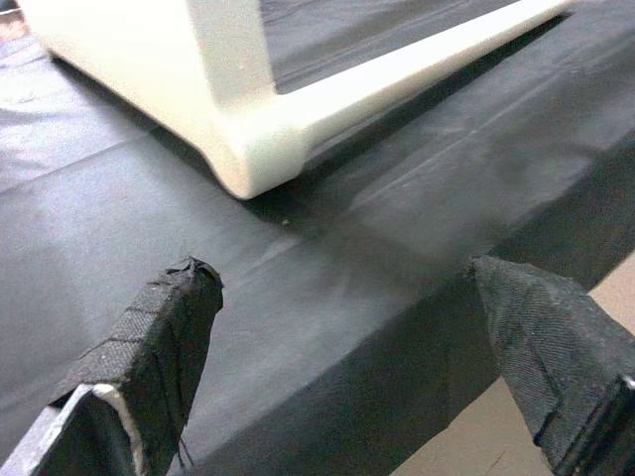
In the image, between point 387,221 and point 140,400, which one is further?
point 387,221

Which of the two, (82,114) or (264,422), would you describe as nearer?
(264,422)

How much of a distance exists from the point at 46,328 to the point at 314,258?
0.135 meters

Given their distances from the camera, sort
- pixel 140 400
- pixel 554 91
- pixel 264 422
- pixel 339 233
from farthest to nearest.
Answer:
pixel 554 91
pixel 339 233
pixel 264 422
pixel 140 400

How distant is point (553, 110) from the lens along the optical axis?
0.905 feet

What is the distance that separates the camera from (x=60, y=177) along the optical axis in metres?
0.303

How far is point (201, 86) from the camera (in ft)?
0.686

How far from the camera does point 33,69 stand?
0.509 m

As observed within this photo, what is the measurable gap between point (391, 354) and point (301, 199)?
10.5 cm

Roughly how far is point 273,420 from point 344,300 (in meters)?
0.059

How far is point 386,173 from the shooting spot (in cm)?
24.9

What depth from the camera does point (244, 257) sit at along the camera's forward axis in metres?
0.215

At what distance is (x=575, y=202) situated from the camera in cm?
22.7

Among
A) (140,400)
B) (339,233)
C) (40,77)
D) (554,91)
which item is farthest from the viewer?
(40,77)

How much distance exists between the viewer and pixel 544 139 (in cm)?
25.4

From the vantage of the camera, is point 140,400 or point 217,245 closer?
point 140,400

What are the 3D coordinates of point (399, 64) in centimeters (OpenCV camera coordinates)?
(5.1, -11.3, 26.0)

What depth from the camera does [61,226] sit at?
0.257m

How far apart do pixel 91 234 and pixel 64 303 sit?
0.178ft

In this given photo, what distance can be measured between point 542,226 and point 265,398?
168 mm

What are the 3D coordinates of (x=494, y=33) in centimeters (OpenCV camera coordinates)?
(13.4, -15.9, 30.7)

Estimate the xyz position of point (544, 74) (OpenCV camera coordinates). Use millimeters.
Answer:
(175, -129, 313)

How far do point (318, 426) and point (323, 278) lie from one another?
6.6 centimetres
